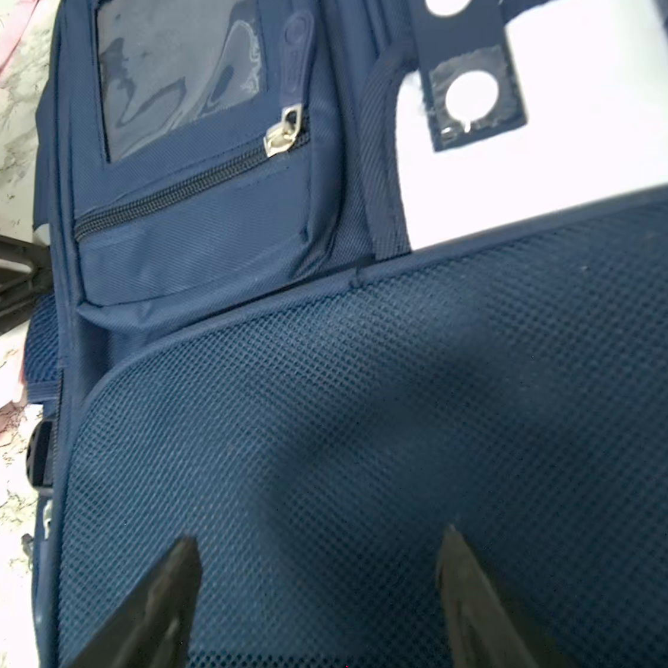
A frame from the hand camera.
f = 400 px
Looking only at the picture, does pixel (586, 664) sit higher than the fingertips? No.
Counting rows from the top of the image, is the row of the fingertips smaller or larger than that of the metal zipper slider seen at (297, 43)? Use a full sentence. The row number is larger for the fingertips.
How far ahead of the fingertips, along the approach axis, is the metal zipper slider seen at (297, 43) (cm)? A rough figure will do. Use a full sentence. Counting only the direction the gripper points, the metal zipper slider seen at (297, 43) is ahead of the jaw tips by 11 cm.
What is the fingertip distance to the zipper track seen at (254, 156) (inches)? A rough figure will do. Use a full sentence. The zipper track seen at (254, 156) lies roughly 5 in from the fingertips.
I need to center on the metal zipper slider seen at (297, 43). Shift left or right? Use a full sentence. To line up with the metal zipper slider seen at (297, 43), the gripper must shift left.
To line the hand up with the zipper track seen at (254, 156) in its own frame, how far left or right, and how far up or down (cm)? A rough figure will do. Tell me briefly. Shift 3 cm to the left and 8 cm up.
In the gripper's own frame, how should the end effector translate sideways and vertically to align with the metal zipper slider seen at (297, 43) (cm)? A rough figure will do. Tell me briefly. Shift 1 cm to the left and 11 cm up.
